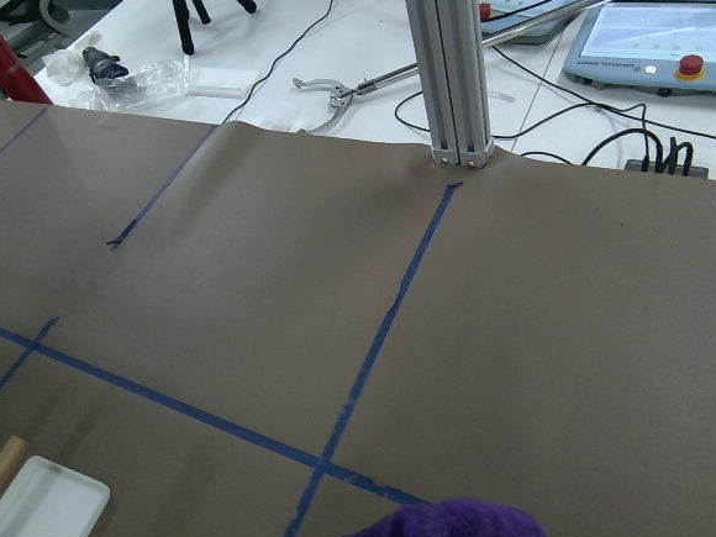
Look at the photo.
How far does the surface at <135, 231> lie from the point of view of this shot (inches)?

30.0

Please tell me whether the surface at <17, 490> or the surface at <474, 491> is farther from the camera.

surface at <17, 490>

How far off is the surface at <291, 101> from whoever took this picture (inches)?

41.2

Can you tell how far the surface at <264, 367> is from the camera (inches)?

22.6

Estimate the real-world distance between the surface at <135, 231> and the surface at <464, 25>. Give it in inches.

19.3

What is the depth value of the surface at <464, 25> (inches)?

21.0

